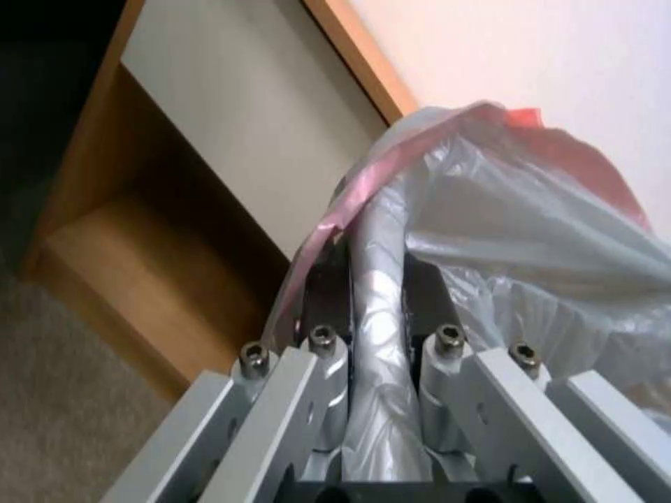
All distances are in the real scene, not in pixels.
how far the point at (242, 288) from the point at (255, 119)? 0.330 meters
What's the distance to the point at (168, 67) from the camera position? 0.304 meters
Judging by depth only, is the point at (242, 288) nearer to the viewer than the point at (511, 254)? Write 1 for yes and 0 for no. 0
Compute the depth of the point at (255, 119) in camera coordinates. 0.310 meters
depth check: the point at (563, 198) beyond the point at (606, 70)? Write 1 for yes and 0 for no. 0
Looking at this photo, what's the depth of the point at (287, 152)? 0.317 meters
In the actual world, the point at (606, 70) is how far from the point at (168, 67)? 0.647 meters
